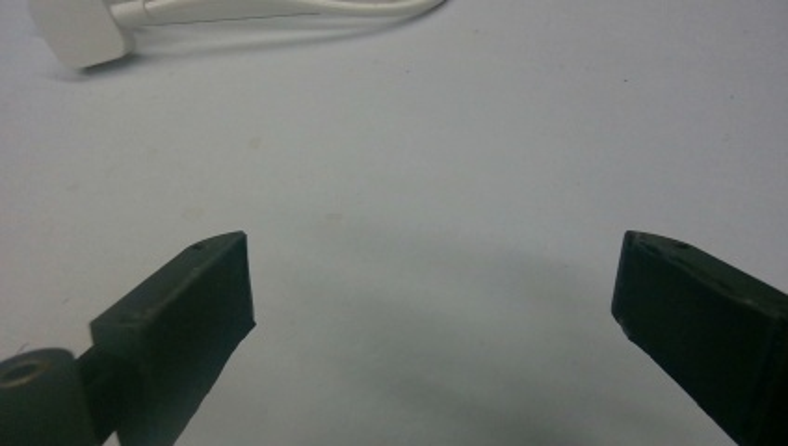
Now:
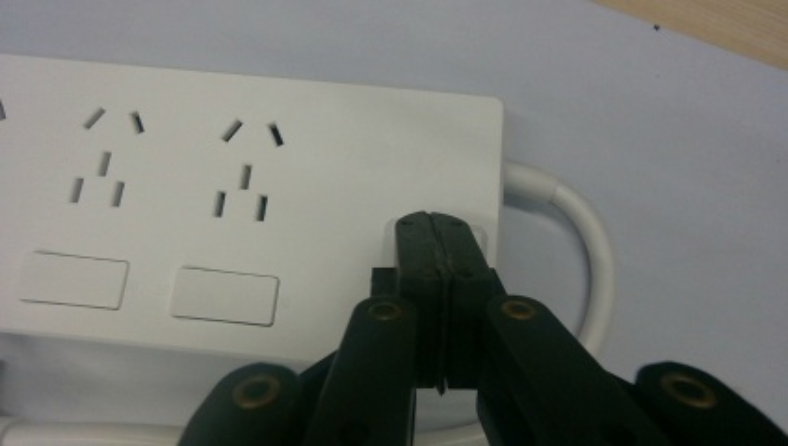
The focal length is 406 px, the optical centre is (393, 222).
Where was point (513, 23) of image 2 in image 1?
out of view
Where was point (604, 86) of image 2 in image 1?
out of view
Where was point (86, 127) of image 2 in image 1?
out of view
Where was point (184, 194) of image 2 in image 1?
out of view
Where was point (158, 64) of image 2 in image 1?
out of view
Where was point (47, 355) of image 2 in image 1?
[154, 33]
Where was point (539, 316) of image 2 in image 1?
on the gripper
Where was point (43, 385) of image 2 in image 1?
[151, 42]
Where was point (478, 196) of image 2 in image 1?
out of view
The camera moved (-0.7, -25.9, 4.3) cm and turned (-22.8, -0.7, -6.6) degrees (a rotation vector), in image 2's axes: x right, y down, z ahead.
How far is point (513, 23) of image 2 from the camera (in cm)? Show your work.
Same point in image 1: out of view, so can't triangulate
Depth by eye ≈ 15.6 cm
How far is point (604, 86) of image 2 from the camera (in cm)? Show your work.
Same point in image 1: out of view, so can't triangulate
Depth by eye ≈ 15.0 cm
